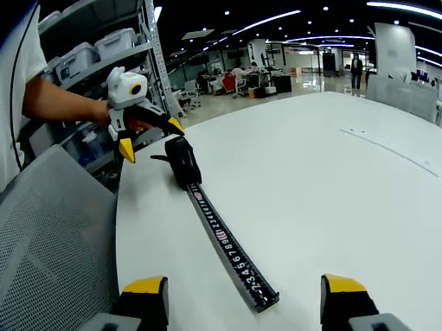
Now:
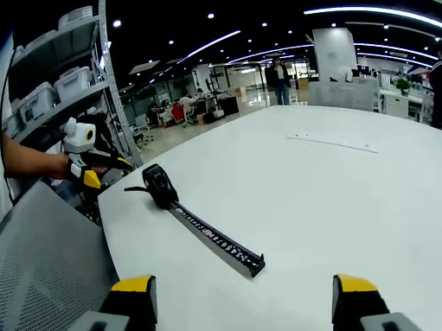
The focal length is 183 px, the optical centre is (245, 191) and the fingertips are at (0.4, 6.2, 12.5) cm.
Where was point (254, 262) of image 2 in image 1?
[266, 297]
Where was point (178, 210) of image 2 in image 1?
[197, 195]
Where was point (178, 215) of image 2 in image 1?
[195, 201]
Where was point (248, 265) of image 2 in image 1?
[258, 298]
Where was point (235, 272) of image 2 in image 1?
[239, 296]
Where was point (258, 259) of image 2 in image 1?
[272, 295]
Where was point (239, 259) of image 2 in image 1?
[248, 285]
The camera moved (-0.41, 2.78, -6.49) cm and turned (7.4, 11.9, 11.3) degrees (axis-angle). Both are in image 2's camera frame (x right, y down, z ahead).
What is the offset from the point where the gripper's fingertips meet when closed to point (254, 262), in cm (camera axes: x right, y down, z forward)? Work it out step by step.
In image 1: (266, 297)
Lens distortion: too large to triangulate
Depth by eye ≈ 20.5 cm
Right of the camera ≈ 1.0 cm
Down from the camera ≈ 8.4 cm
From the fingertips = (right, down, depth) - fingertips = (1.0, 8.4, 20.5) - (0.4, 6.2, 12.5) = (0.6, 2.2, 8.0) cm
Between the fingers? no
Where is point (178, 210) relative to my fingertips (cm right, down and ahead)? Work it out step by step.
In image 1: (197, 195)
Lens distortion: small
Without the rotation = (197, 195) rotated by (-7.4, -11.9, -11.3) degrees = (157, 234)
Parallax in y = 234 - 210 = 24 px
Pixels from centre = 234 - 191 = 43 px
Depth = (focal length × move down - pixels from centre × move ahead) / parallax = (183 × 2.78 - 43 × (-6.49)) / 24 = (508.74 - (-279.07)) / 24 = 787.81 / 24 = 32.8 cm
Right of the camera ≈ -12.6 cm
Down from the camera ≈ 3.5 cm
From the fingertips = (right, down, depth) - fingertips = (-12.6, 3.5, 32.8) - (0.4, 6.2, 12.5) = (-13.0, -2.7, 20.3) cm
Between the fingers? no
